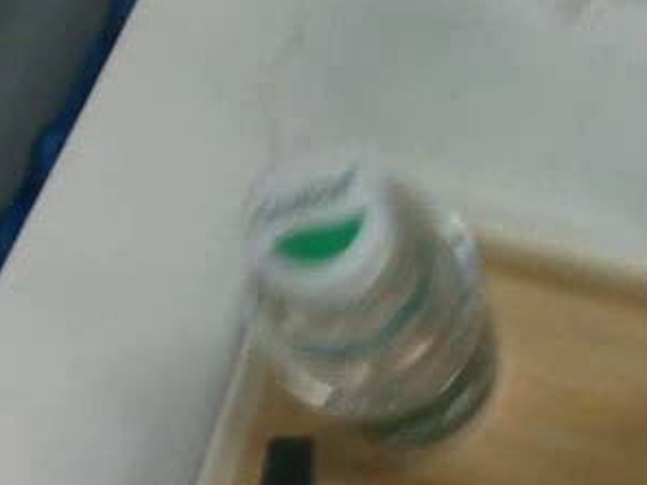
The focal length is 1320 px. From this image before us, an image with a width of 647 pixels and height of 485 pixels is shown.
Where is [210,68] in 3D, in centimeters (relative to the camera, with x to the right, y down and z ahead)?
(-4.2, -6.6, 50.2)

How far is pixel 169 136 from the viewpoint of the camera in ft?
1.636

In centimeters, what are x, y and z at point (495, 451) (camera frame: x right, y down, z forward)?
(5.8, 7.1, 44.5)

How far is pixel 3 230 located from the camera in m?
0.545

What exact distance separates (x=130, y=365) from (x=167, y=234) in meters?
0.050

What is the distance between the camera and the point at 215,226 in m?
0.487

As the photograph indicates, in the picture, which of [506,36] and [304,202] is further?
[506,36]

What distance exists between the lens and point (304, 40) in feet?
1.632

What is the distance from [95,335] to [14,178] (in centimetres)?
10.6

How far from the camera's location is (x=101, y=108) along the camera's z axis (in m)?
0.507

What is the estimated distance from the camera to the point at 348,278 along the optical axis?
283 mm

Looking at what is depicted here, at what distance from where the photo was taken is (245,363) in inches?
18.33

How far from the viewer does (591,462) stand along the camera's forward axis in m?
0.438

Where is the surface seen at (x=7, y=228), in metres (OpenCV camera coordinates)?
(-0.127, -0.006, 0.542)

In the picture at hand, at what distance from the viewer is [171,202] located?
492mm

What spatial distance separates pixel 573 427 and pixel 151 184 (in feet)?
0.585

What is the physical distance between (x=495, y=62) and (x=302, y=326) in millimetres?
203

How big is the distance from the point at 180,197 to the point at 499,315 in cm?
12.7

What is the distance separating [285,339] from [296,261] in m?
0.049

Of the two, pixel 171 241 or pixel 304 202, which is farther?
pixel 171 241
